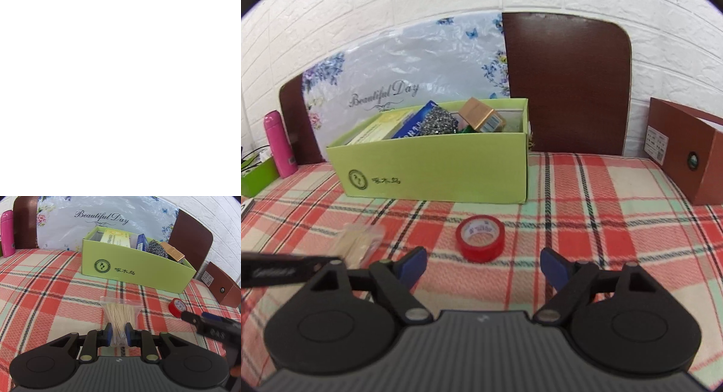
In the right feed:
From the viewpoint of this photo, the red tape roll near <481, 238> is 8.1 in away.
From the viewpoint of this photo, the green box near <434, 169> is 9.8 in away.
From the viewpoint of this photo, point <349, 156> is 10.3 in away.
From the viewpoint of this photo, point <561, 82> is 12.2 in away.
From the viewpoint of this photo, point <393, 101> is 14.7 in away.
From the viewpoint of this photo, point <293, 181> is 15.9 in away.
